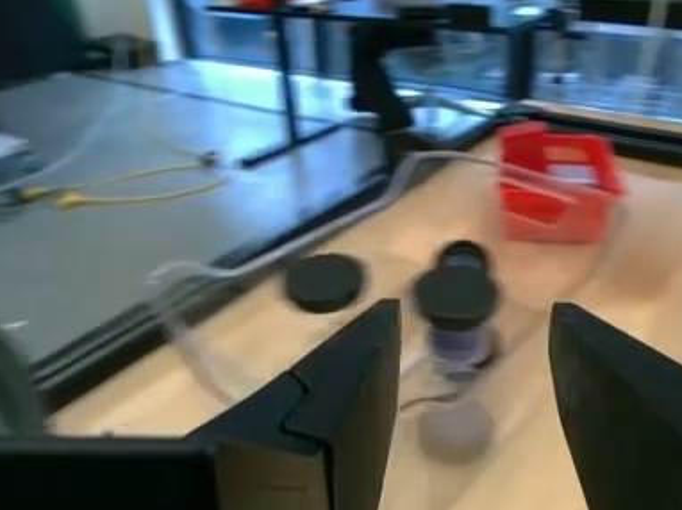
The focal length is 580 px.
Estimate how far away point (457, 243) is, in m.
0.439
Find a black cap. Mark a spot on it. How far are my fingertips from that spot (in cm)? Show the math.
Where the fingertips would meet: pixel (473, 326), depth ~ 11.0 cm
Black cap: pixel (325, 282), depth ~ 30.2 cm
Ahead = object depth - fingertip depth = 30.2 - 11.0 = 19.2 cm
Right of the fingertips ~ -5.9 cm
Down from the fingertips ~ 1.1 cm
Straight-line distance = sqrt(ahead**2 + right**2 + down**2) = sqrt(19.2**2 + (-5.9)**2 + 1.1**2) = 20.1 cm
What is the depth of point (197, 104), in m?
3.934
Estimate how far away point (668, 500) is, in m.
0.063
